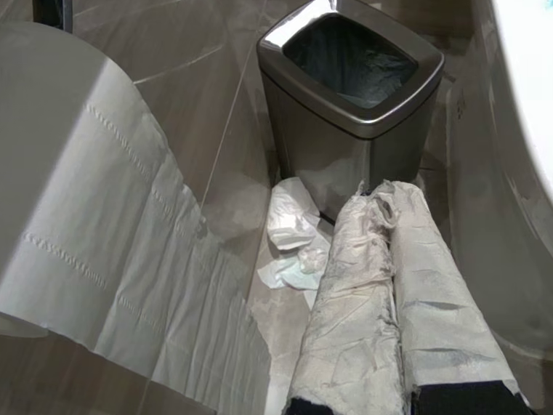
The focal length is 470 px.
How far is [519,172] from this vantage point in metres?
0.391

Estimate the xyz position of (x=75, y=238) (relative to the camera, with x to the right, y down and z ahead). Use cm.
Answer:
(-7.2, 1.2, 18.1)

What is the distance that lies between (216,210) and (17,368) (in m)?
0.357

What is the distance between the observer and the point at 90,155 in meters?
0.187

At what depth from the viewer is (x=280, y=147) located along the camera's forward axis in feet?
2.587

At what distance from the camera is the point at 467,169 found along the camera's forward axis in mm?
793

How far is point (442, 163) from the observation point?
92.4cm

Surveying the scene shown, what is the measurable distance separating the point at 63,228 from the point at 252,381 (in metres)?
0.392

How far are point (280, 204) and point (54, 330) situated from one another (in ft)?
2.245

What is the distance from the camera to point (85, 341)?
0.625 feet

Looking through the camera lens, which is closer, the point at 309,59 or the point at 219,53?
the point at 219,53

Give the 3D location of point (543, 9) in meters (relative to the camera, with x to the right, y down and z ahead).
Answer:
(0.275, -0.205, 0.459)

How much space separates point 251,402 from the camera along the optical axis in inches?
20.62

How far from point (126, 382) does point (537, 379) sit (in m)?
0.637

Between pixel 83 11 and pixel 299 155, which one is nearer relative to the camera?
pixel 83 11

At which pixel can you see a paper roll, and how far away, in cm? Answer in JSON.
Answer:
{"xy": [9, 185], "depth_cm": 16.4}

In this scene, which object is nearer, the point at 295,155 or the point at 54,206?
the point at 54,206

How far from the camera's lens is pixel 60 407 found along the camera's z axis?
1.037 feet
